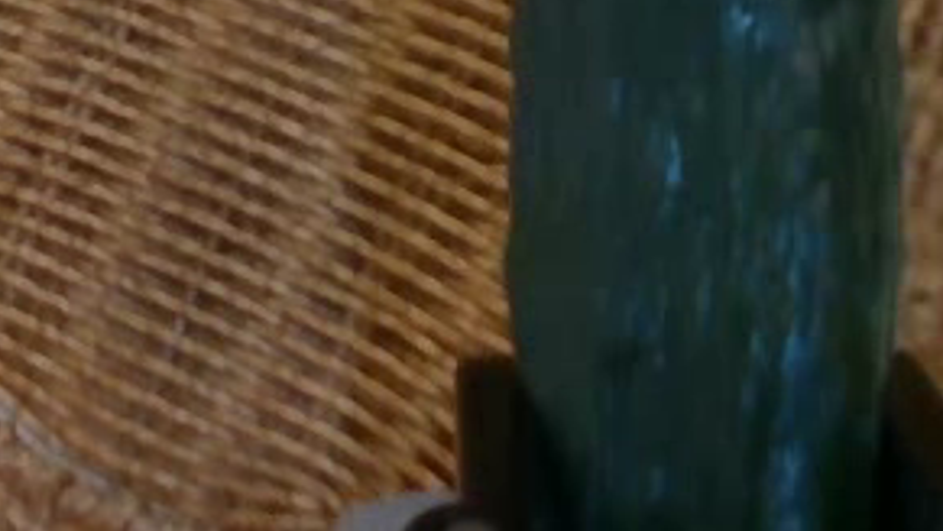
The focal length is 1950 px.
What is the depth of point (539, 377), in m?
0.17
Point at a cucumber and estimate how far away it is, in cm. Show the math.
Location: (704, 244)
Edges: (513, 61), (896, 61)
Size in pixels = 896 − 513 = 383 px
True size ≈ 3.1 cm
Distance from the camera = focal length × true size / size in pixels = 1950 × 3.1 / 383 = 15.8 cm
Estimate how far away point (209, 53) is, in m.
0.33
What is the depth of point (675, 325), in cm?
15.4
